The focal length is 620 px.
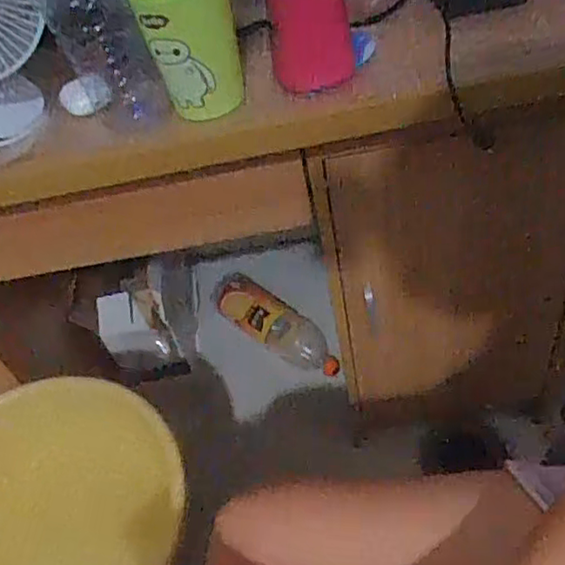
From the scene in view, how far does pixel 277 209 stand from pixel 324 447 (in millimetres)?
679

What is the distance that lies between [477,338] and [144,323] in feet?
1.895

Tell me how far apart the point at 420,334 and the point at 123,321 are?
0.535 m

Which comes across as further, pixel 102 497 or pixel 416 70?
pixel 102 497

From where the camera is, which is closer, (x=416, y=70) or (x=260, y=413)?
(x=416, y=70)

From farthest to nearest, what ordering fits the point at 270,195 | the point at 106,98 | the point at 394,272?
the point at 394,272 > the point at 270,195 > the point at 106,98

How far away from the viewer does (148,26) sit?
19.45 inches

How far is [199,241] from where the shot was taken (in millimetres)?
750

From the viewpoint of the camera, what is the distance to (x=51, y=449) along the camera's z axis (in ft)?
2.789

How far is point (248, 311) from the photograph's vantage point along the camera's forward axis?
127.1 cm

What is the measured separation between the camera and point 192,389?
124.1cm

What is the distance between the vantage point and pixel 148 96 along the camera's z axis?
551 millimetres

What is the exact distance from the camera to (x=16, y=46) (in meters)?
0.533

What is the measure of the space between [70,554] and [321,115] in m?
0.690

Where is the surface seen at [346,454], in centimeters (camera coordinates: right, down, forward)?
(12.5, 34.1, 125.4)

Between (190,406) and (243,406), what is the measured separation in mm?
106

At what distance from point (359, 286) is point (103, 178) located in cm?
37.1

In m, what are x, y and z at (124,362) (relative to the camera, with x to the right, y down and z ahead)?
(-0.307, 0.156, 1.200)

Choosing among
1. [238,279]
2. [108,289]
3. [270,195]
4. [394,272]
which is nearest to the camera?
[270,195]

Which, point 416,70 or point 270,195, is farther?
point 270,195

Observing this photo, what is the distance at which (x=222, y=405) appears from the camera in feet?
4.086

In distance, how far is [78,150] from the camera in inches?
24.59

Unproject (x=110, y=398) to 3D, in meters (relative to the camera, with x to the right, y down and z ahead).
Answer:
(-0.242, 0.162, 0.865)
